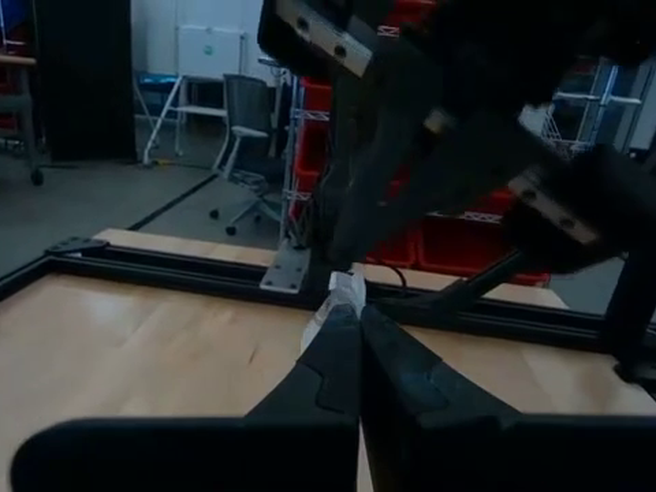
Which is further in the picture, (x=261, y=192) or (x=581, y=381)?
(x=261, y=192)

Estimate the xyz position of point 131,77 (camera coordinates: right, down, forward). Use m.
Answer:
(-1.904, -1.636, 4.218)

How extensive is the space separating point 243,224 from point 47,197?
59.33 inches

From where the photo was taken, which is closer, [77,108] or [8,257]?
[8,257]

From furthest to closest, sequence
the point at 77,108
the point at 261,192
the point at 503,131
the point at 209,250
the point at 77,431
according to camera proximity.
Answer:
the point at 77,108, the point at 261,192, the point at 209,250, the point at 503,131, the point at 77,431

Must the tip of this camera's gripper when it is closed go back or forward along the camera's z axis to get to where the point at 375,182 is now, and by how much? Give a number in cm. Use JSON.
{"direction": "forward", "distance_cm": 6.6}

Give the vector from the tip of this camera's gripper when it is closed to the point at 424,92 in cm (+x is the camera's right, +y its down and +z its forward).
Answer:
(3.1, -8.0, 6.5)

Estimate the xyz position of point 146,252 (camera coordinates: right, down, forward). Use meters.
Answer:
(-0.257, 0.009, 0.619)

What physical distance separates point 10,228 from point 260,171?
1.557 m

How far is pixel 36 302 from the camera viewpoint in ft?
1.616

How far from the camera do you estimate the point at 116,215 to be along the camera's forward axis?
2.998 meters

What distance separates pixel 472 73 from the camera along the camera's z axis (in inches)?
7.08

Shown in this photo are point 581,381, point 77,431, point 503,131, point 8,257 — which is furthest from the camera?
point 8,257

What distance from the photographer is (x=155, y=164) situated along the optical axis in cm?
457.4

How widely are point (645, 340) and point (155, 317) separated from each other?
1.905ft

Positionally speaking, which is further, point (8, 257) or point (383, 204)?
point (8, 257)

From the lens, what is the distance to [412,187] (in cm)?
17.5

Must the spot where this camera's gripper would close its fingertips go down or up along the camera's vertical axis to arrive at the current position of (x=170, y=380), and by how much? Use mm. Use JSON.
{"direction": "down", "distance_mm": 104}

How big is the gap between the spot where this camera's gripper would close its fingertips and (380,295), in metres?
0.484

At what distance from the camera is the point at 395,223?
174mm

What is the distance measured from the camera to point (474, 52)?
17.8 centimetres

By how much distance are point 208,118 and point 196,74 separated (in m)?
0.493

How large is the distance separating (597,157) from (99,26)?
4705mm

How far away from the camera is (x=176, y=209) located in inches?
129.77

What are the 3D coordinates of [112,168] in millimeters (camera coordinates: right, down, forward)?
(-2097, -751, 4228)

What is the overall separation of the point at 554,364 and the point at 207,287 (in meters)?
0.425

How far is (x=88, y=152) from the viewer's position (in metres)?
4.120
